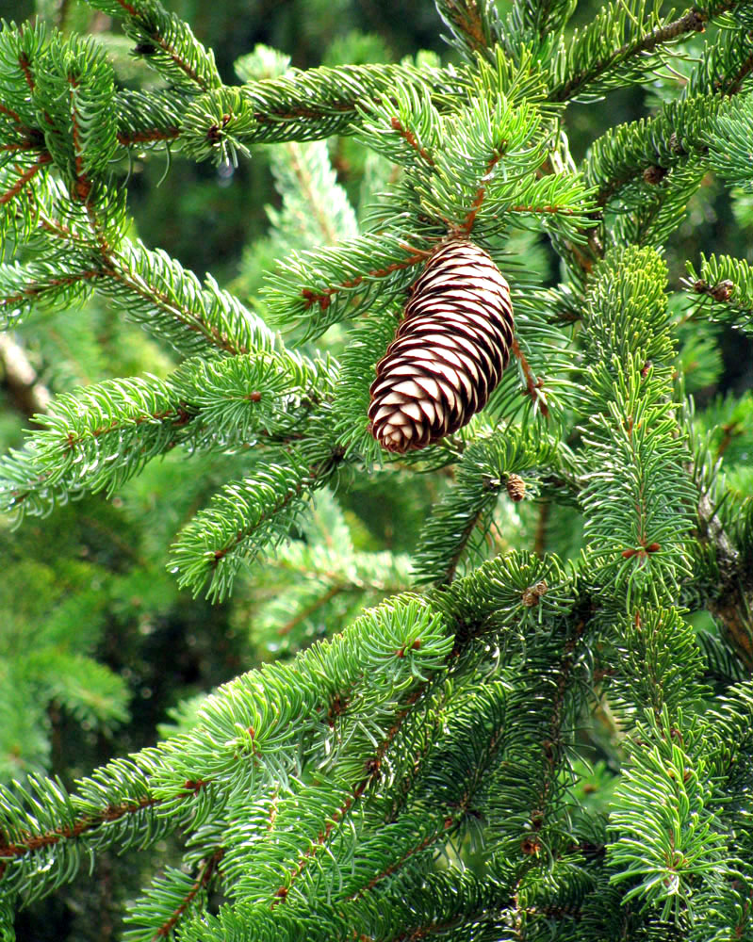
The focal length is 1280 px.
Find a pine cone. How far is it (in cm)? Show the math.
Location: (444, 349)
Edge pixels: (401, 453), (483, 251)
Span in the image = sqrt((483 - 401)^2 + (453 - 251)^2) = 218 px
Real span ≈ 10.2 cm
Depth = focal length * real span / span in the image = 1280 * 10.2 / 218 = 59.9 cm
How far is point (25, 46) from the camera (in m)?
0.618
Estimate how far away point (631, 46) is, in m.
0.695
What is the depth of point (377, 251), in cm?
64.5
